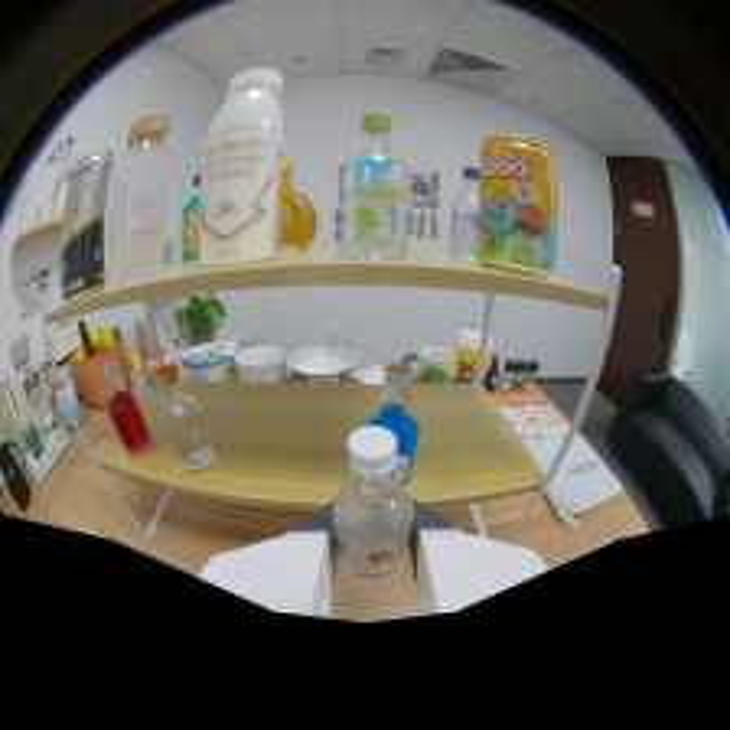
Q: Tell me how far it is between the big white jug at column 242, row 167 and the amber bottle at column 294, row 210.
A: 116 mm
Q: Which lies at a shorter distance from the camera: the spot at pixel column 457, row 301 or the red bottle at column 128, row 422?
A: the red bottle at column 128, row 422
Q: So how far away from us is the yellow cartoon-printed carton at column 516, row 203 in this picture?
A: 128 mm
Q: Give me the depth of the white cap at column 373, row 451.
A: 84 mm
